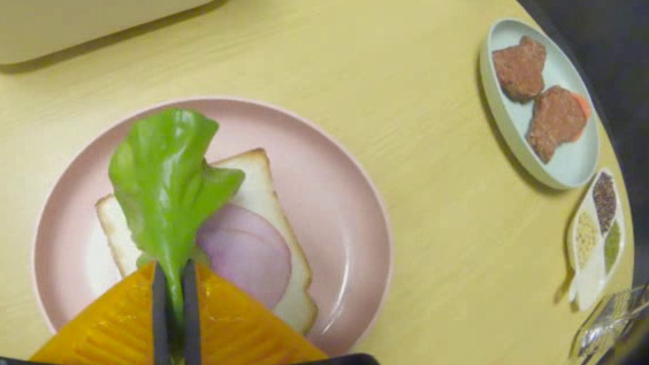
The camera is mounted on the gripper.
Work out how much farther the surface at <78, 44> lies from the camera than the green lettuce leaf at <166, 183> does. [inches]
The surface at <78, 44> is farther by 2.7in.
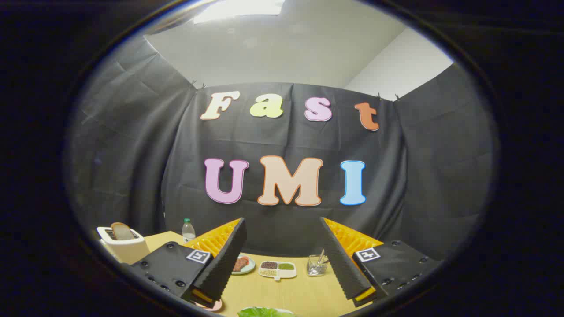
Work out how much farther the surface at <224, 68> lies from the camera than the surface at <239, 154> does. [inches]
The surface at <224, 68> is farther by 28.7in.
